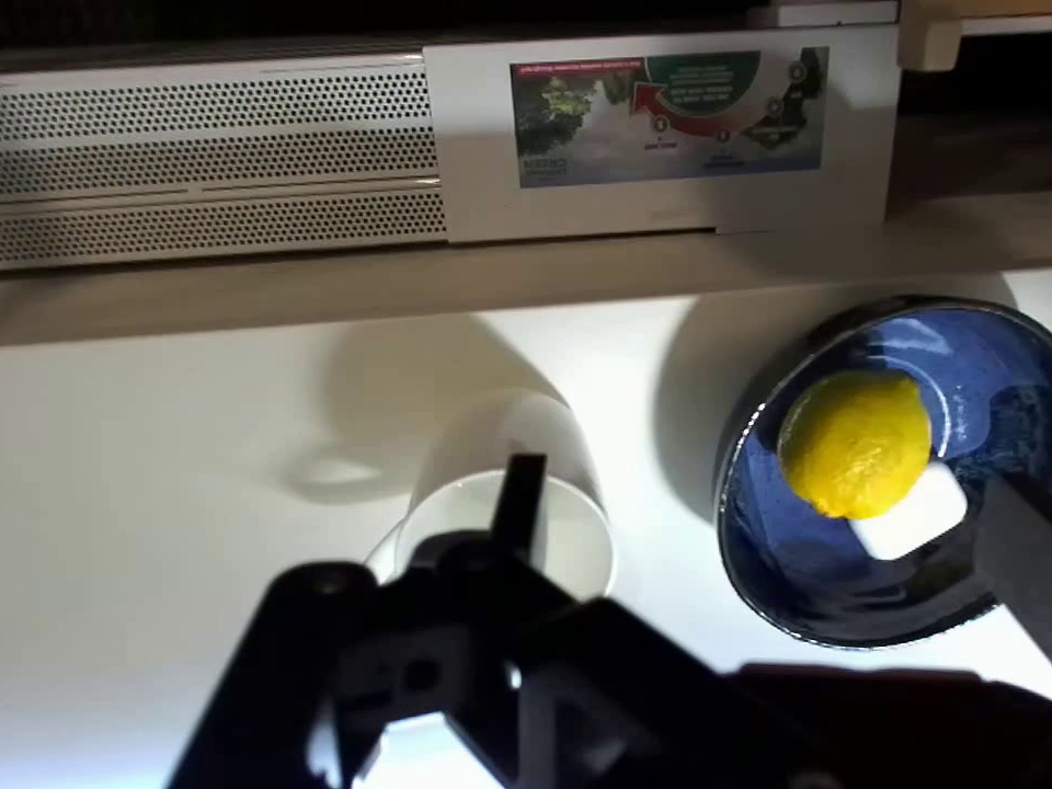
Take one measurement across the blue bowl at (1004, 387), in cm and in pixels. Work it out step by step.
Real size ≈ 19.3 cm
Edge pixels: (764, 618), (1027, 317)
Size in the image = sqrt((1027 - 764)^2 + (618 - 317)^2) = 400 px
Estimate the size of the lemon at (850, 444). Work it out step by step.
Real size ≈ 6.9 cm
Edge pixels: (779, 444), (929, 444)
Size in the image = 929 - 779 = 150 px
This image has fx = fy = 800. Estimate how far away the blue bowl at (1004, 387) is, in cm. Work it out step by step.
Distance from the camera = focal length * real size / size in the image = 800 * 19.3 / 400 = 38.6 cm
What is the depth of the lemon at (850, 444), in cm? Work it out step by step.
Distance from the camera = focal length * real size / size in the image = 800 * 6.9 / 150 = 36.8 cm
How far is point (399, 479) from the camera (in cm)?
42.5
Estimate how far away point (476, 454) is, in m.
0.332
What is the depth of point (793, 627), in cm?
41.5
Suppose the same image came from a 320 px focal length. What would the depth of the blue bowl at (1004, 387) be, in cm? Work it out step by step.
Distance from the camera = focal length * real size / size in the image = 320 * 19.3 / 400 = 15.4 cm
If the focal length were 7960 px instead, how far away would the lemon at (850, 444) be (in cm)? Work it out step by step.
Distance from the camera = focal length * real size / size in the image = 7960 * 6.9 / 150 = 366.2 cm
